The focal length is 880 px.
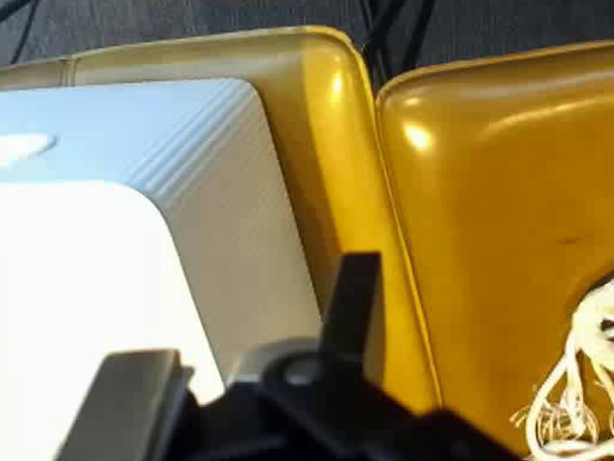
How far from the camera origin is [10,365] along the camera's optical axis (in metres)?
0.58

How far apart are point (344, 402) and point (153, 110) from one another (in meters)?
0.46

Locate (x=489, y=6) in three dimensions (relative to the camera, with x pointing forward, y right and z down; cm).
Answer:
(121.8, 25.7, -31.8)

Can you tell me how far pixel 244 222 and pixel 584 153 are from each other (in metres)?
0.22

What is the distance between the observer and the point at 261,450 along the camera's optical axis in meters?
0.11

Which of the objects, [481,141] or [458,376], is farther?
[458,376]

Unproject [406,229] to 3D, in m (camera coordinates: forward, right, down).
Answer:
(0.603, 0.068, -0.001)

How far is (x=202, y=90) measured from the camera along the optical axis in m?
0.57

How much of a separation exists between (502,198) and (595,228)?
2.64 inches

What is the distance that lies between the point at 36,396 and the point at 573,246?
356 millimetres

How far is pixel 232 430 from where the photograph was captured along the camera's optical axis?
118 mm

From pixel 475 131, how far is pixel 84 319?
0.26 metres

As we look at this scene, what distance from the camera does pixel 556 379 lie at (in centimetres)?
64.0

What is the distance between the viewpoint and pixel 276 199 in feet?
1.95

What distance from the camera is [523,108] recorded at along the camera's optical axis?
543mm

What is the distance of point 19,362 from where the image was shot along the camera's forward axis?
574 millimetres

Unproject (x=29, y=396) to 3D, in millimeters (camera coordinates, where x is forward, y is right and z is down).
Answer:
(593, -167, 102)

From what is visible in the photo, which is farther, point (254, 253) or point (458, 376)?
point (458, 376)

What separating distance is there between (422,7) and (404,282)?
677 mm

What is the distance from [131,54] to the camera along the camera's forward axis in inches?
24.49
